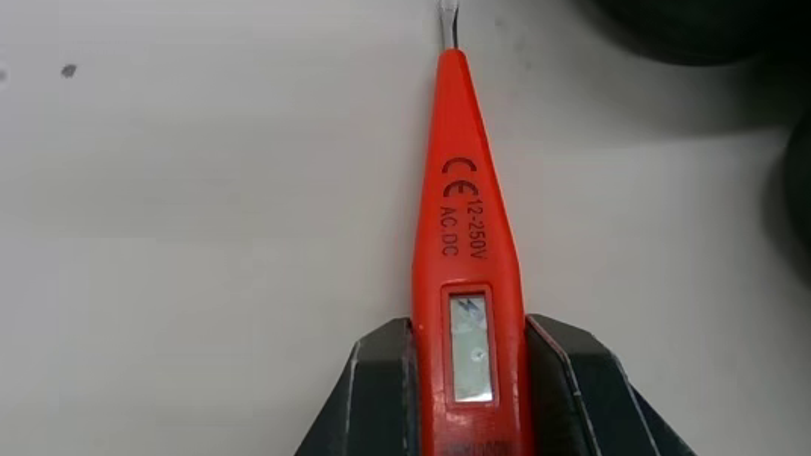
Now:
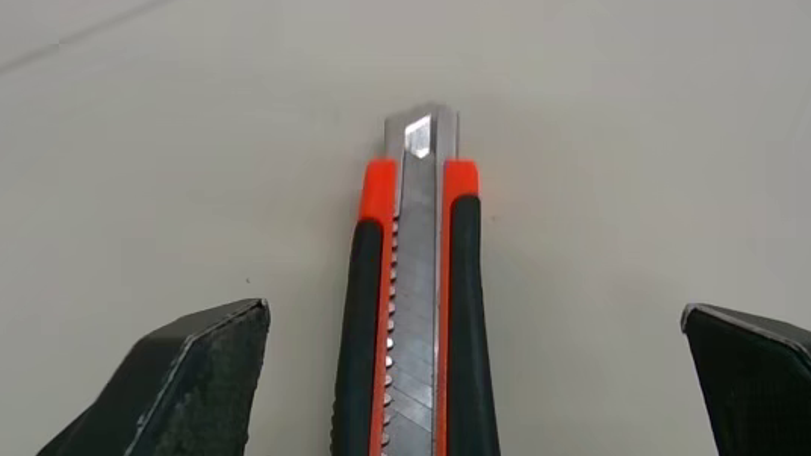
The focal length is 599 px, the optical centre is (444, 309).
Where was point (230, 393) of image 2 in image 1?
on the gripper
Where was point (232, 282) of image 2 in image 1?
out of view
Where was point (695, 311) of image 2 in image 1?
on the gripper
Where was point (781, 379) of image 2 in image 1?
on the gripper
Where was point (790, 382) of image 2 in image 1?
on the gripper
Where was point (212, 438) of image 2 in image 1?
on the gripper
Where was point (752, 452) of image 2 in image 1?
on the gripper
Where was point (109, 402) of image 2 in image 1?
on the gripper
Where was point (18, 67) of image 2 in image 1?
out of view
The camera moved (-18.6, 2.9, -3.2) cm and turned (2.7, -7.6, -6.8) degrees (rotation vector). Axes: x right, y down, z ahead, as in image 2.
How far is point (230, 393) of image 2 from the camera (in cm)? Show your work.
In image 1: it moves with the camera, so can't triangulate
Depth ~ 8.1 cm
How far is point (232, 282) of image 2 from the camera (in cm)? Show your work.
In image 1: out of view, so can't triangulate
Depth ~ 14.4 cm
